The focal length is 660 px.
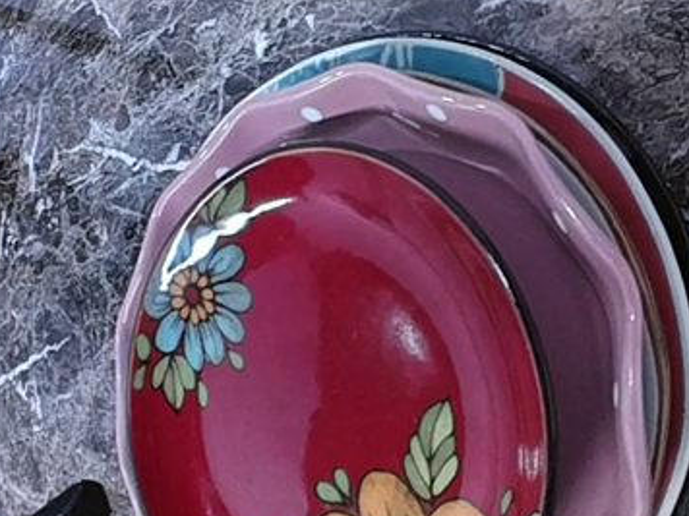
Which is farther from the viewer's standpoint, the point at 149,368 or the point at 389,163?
the point at 149,368

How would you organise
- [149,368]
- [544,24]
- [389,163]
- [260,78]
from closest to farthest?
[389,163] < [544,24] < [149,368] < [260,78]

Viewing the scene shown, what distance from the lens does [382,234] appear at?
0.170m

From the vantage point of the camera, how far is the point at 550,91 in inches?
6.60

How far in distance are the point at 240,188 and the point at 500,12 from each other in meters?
0.110

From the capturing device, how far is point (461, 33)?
22.8 centimetres

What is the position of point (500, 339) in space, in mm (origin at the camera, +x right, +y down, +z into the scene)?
(34, 18, 142)

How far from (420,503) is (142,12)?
319mm

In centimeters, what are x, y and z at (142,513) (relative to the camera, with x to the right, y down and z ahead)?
(-7.3, 9.2, 21.9)

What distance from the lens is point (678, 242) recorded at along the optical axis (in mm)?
149

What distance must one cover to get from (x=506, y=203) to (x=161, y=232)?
0.437ft

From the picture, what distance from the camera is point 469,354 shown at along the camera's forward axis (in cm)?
15.2

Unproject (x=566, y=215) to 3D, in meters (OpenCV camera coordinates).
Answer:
(0.047, -0.009, 0.137)

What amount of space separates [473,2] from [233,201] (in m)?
0.113

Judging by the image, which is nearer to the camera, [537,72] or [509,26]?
[537,72]

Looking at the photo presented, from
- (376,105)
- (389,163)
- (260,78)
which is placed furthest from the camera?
(260,78)

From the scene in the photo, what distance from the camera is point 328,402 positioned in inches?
7.28

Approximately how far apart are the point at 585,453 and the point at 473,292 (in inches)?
1.73

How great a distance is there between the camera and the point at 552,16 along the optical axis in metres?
0.206

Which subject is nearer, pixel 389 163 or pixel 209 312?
pixel 389 163

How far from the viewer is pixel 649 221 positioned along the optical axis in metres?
0.150

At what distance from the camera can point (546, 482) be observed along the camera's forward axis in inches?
5.06

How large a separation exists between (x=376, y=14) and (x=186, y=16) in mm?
131
